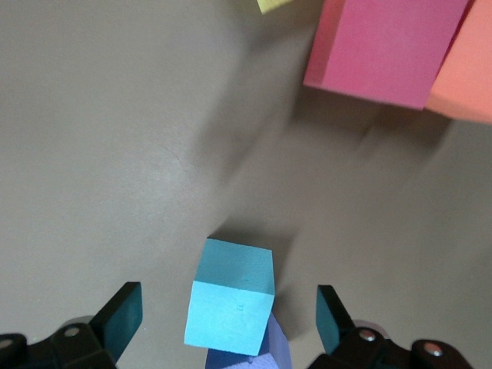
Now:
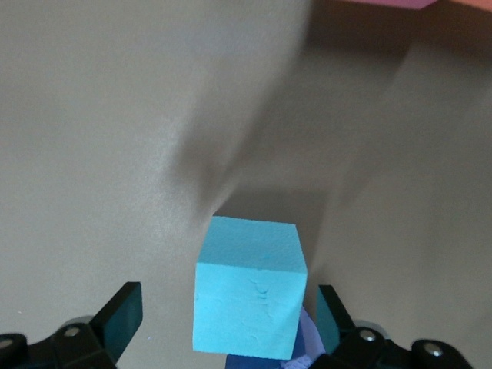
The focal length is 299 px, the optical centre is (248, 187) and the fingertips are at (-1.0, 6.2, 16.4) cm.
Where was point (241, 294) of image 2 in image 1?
[224, 306]
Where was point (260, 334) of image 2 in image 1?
[237, 336]
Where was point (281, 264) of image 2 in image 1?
[256, 286]
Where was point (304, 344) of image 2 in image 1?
[269, 344]
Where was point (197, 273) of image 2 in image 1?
[192, 287]
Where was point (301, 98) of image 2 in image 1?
[285, 156]
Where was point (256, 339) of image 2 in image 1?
[233, 339]
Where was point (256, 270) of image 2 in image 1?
[237, 290]
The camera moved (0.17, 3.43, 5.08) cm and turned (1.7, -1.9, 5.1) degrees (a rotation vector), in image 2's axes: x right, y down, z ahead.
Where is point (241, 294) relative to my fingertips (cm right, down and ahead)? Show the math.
Same point in image 1: (224, 306)
Lens distortion: small
Without the rotation = (224, 306) rotated by (-1.7, 1.9, -5.1) degrees = (245, 317)
Shift in y = 317 - 294 = 23 px
Pixels from centre = 317 - 187 = 130 px
Depth = (focal length · move down - pixels from centre · move ahead) / shift = (299 · 3.43 - 130 · 5.08) / 23 = (1025.57 - 660.4) / 23 = 365.17 / 23 = 15.9 cm
Right of the camera = (x - centre x) · depth / focal length = (241 - 248) · 15.9 / 299 = -0.4 cm
Down from the camera = (y - centre y) · depth / focal length = (294 - 187) · 15.9 / 299 = 5.7 cm
Offset = (right, down, depth) - fingertips = (-0.4, 5.7, 15.9) - (-1.0, 6.2, 16.4) = (0.6, -0.5, -0.5) cm
If I closed now, would that point be between the fingertips? yes
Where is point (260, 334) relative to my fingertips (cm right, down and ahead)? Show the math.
Same point in image 1: (237, 336)
Lens distortion: small
Without the rotation = (237, 336) rotated by (-1.7, 1.9, -5.1) degrees = (261, 347)
Shift in y = 347 - 334 = 13 px
Pixels from centre = 347 - 187 = 160 px
Depth = (focal length · move down - pixels from centre · move ahead) / shift = (299 · 3.43 - 160 · 5.08) / 13 = (1025.57 - 812.8) / 13 = 212.77 / 13 = 16.4 cm
Right of the camera = (x - centre x) · depth / focal length = (260 - 248) · 16.4 / 299 = 0.7 cm
Down from the camera = (y - centre y) · depth / focal length = (334 - 187) · 16.4 / 299 = 8.1 cm
Offset = (right, down, depth) - fingertips = (0.7, 8.1, 16.4) - (-1.0, 6.2, 16.4) = (1.7, 1.9, 0.0) cm
If I closed now, would that point be between the fingertips? no
